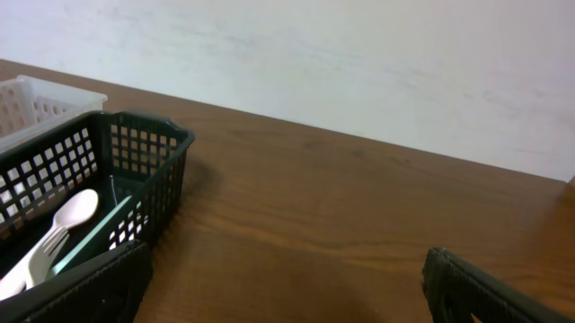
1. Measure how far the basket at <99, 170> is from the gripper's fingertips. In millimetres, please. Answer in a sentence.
The gap from the gripper tips to the basket at <99, 170> is around 338 mm.
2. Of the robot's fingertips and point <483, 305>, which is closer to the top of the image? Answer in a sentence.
The robot's fingertips are closer to the top edge than point <483, 305>.
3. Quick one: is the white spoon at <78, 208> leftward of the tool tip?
yes
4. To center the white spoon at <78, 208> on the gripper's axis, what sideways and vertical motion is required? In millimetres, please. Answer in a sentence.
The alignment correction needed for the white spoon at <78, 208> in the gripper's own frame is 215 mm left and 99 mm down.
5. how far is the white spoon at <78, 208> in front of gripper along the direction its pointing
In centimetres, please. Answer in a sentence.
Along where the gripper points, the separation between its tips and the white spoon at <78, 208> is 17.8 cm.
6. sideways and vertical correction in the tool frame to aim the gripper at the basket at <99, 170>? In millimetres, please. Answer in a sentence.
The in-plane displacement from the gripper axis to the basket at <99, 170> amounts to 225 mm left and 85 mm down.
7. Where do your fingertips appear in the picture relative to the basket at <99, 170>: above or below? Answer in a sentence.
In the picture, the fingertips are below the basket at <99, 170>.
